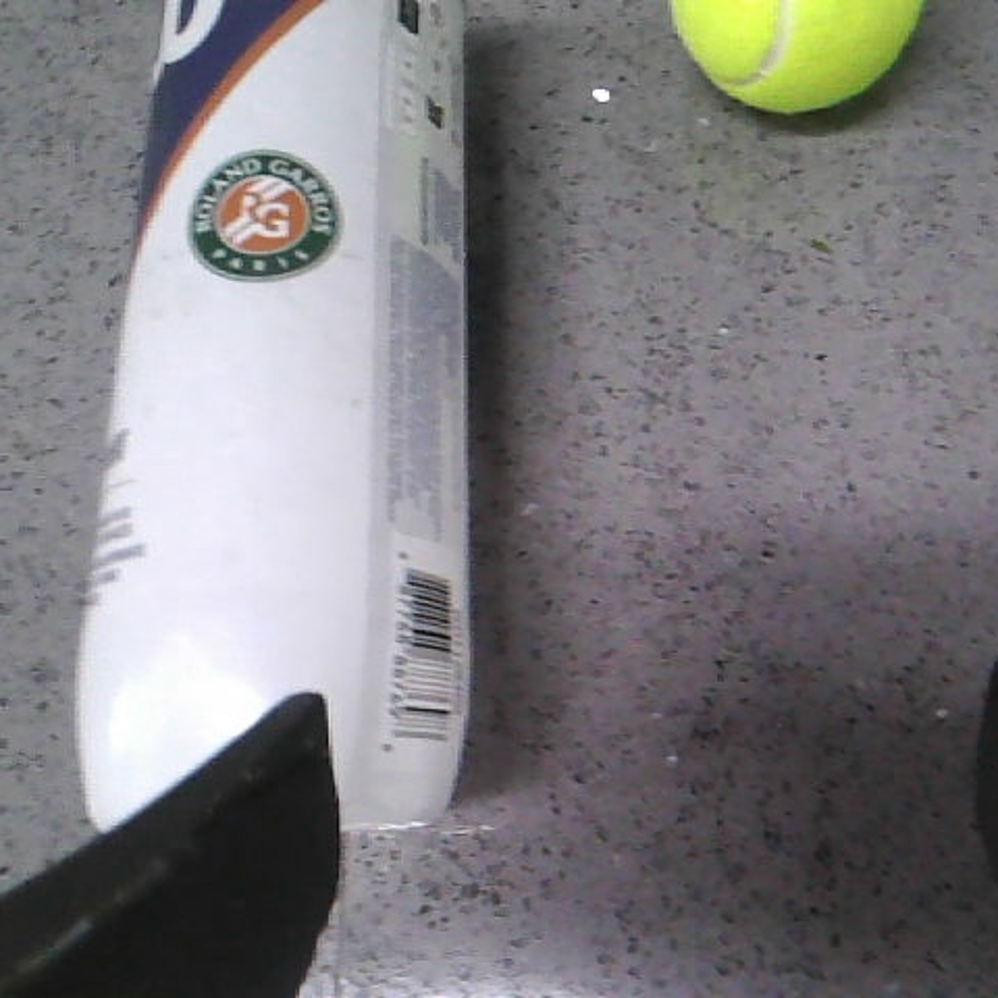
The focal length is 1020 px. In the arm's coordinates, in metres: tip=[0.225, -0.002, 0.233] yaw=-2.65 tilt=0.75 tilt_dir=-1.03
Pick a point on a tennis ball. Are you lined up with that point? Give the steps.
Tennis ball: at (791, 57)
Spot straight below the gripper: (691, 825)
Offset right in the image: about 0.031 m
Offset up in the image: about 0.179 m
Image right, in the arm's axes = (cos(yaw), sin(yaw)) = (cos(-2.65), sin(-2.65)) = (-0.882, -0.472)
Image up, in the arm's axes = (-sin(yaw), cos(yaw)) = (0.472, -0.882)
Move = offset right * image right + offset up * image up = 0.031 * (-0.882, -0.472) + 0.179 * (0.472, -0.882) = (0.057, -0.173) m
Goal = tip + move = (0.225, -0.002) + (0.057, -0.173) = (0.282, -0.175) m
Length of the move = sqrt(0.057^2 + (-0.173)^2) = 0.182 m
Lined up (within 0.02 m)? 0.182 >= 0.02, so no
